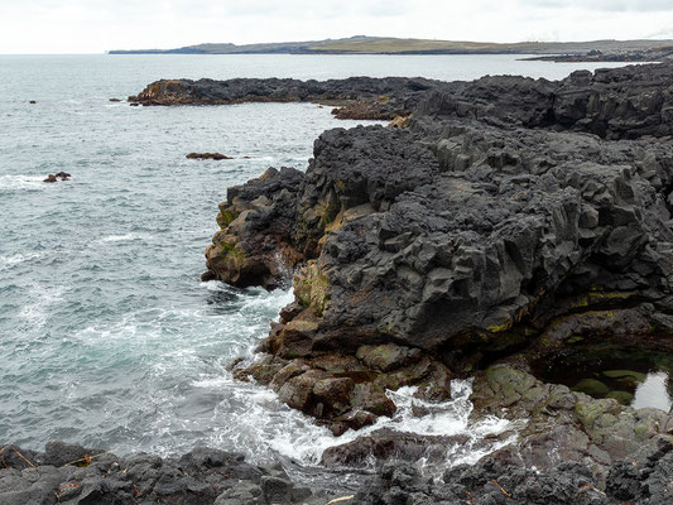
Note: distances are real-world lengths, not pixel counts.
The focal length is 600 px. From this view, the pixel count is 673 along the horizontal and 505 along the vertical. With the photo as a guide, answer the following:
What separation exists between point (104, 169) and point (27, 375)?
47.4 meters

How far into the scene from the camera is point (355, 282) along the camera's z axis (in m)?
26.3

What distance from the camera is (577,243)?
89.6 ft

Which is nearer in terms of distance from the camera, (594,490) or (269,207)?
(594,490)

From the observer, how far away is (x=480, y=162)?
34.6m

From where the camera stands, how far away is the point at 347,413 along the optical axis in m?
22.2

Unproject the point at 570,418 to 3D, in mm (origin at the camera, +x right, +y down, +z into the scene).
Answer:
(8052, 5722, 20786)

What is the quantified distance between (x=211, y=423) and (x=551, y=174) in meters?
20.6

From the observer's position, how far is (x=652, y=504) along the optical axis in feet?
43.0

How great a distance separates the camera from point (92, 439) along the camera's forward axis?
72.7 ft

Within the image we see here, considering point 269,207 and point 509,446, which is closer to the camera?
point 509,446

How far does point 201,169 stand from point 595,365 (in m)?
54.2

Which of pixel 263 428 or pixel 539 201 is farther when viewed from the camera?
pixel 539 201

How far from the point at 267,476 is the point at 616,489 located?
8851 millimetres

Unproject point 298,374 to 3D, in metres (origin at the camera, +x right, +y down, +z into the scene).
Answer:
(-1.53, 4.94, 24.49)

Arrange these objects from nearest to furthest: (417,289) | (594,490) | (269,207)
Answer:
(594,490) < (417,289) < (269,207)

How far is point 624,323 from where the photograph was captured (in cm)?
2795

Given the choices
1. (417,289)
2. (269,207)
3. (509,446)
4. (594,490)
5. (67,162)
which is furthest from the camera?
(67,162)

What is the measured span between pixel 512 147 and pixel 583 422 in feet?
67.1

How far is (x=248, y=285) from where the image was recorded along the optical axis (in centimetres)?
3643

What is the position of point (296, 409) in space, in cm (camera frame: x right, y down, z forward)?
(-153, 594, 2285)

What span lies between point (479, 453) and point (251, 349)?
12443mm

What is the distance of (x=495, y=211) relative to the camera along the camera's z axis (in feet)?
88.2
